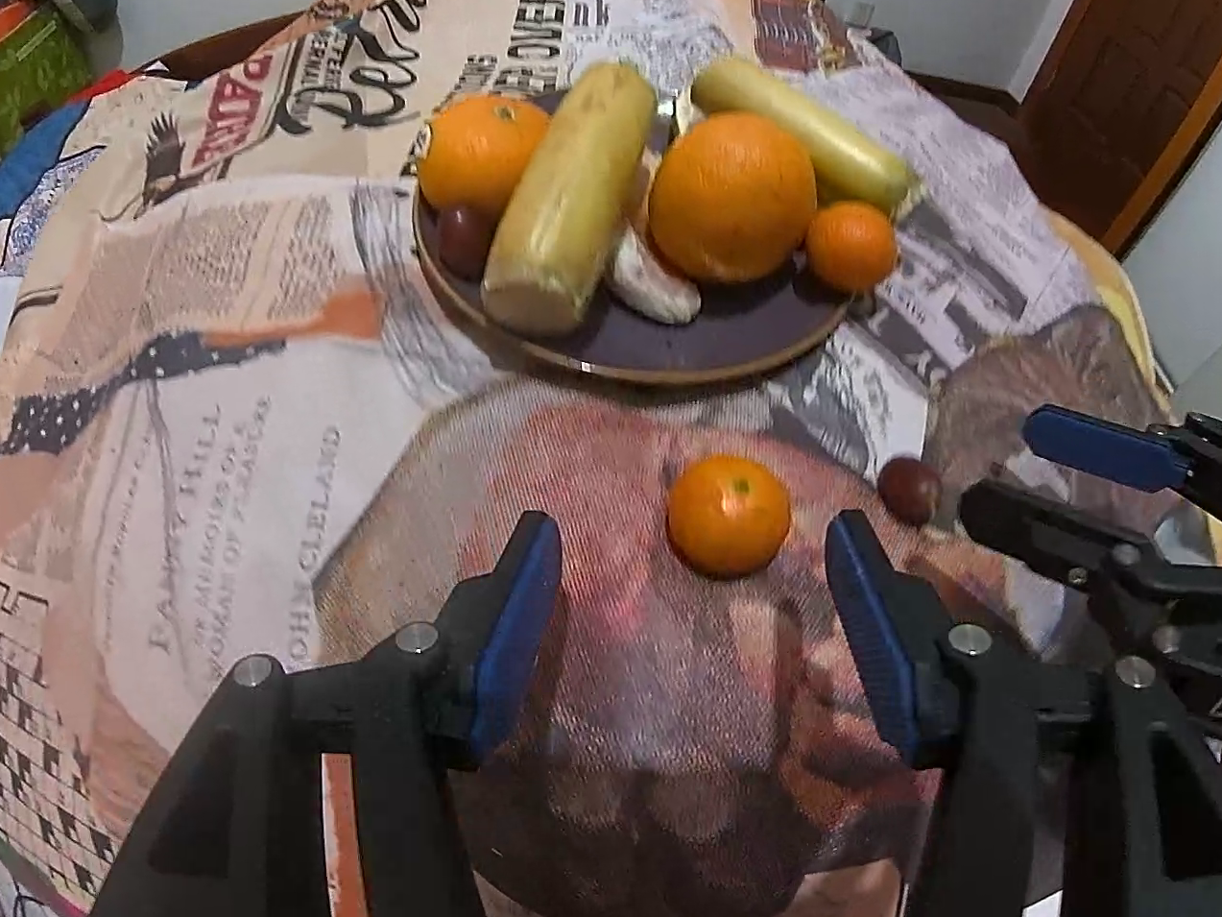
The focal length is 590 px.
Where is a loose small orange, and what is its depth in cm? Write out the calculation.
Location: (729, 513)
Edges: (666, 517), (792, 517)
Span in pixels = 792 − 666 = 126 px
Real span ≈ 3.4 cm
Depth = focal length × real span / span in pixels = 590 × 3.4 / 126 = 15.9 cm
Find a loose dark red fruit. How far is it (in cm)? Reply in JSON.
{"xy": [910, 490], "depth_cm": 18.3}
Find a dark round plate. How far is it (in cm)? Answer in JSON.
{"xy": [695, 351], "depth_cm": 21.1}
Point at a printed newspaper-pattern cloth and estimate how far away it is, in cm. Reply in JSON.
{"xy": [214, 330], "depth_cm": 16.6}
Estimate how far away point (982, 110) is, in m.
1.97
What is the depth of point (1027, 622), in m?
0.16
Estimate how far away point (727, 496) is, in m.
0.15
